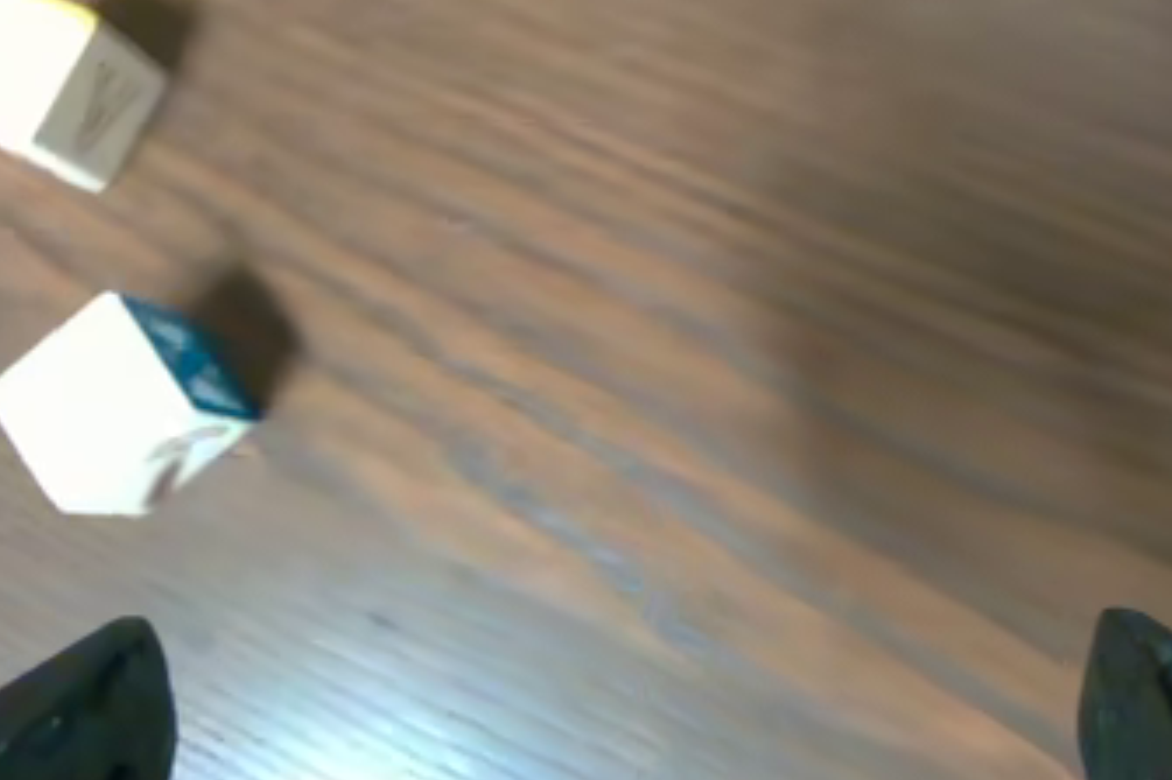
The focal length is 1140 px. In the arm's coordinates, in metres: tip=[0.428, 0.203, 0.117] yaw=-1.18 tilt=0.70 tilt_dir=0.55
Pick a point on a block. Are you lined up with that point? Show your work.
Block: pixel (120, 407)
Going straight down, the gripper lands at: (693, 651)
Gap right in the picture ≈ -0.103 m
Gap up in the picture ≈ 0.042 m
Picture right, in the arm's axes = (cos(yaw), sin(yaw)) = (cos(-1.18), sin(-1.18)) = (0.381, -0.925)
Picture up, in the arm's axes = (-sin(yaw), cos(yaw)) = (0.925, 0.381)
Move = gap right · picture right + gap up · picture up = -0.103 · (0.381, -0.925) + 0.042 · (0.925, 0.381) = (0.000, 0.111) m
New position = tip + move = (0.428, 0.203) + (0.000, 0.111) = (0.428, 0.314) m
Distance to move = √(0.000² + 0.111²) = 0.111 m
Lined up (within 0.02 m)? 0.111 ≥ 0.02, so no
